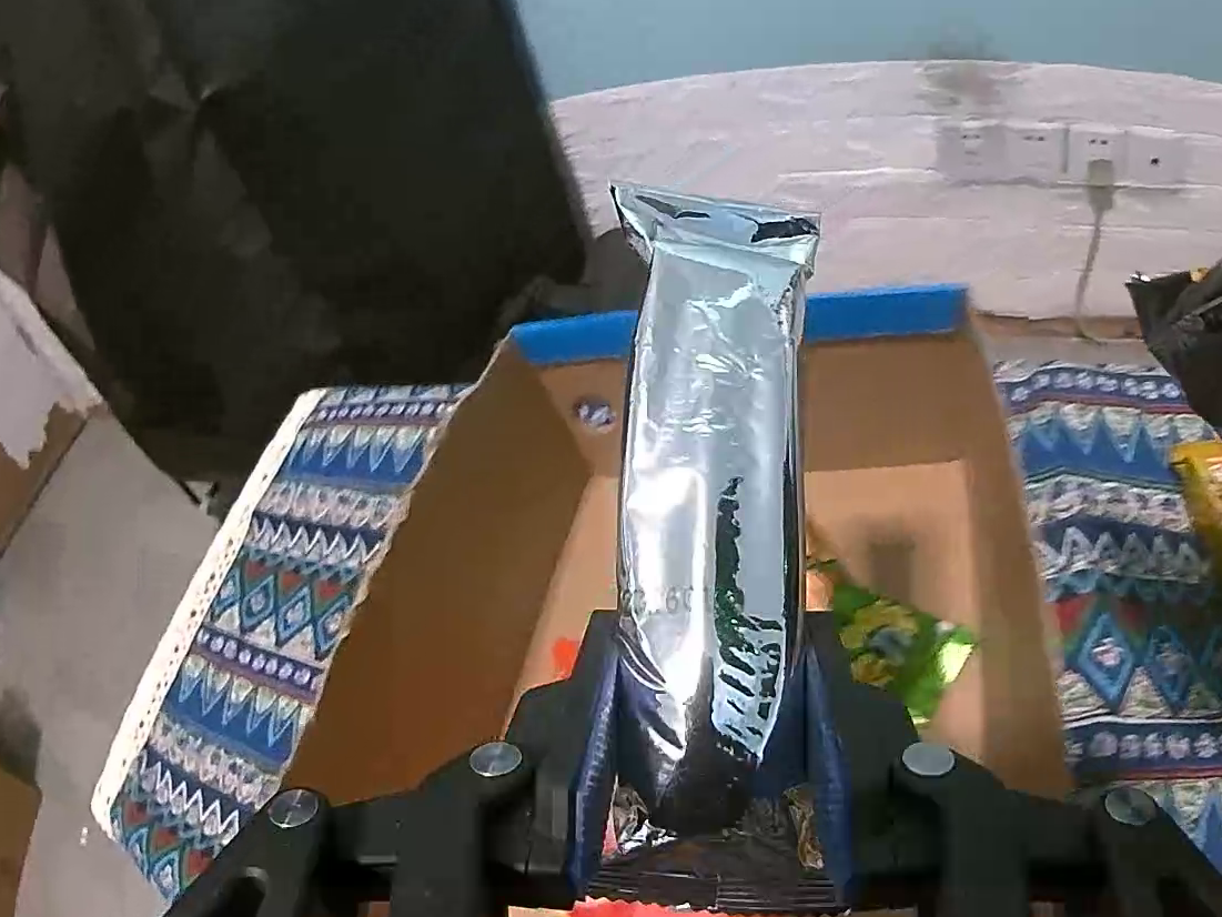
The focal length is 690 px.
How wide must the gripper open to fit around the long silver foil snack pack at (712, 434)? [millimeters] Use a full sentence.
The estimated width of the long silver foil snack pack at (712, 434) is 30 millimeters.
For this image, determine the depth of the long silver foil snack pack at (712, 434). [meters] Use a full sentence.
From the viewpoint of this photo, the long silver foil snack pack at (712, 434) is 0.115 meters away.
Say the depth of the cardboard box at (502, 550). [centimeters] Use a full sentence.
The range from the camera to the cardboard box at (502, 550) is 32.2 centimeters.
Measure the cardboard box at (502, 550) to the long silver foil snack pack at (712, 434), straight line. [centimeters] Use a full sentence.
From the cardboard box at (502, 550) to the long silver foil snack pack at (712, 434) it is 23.6 centimeters.
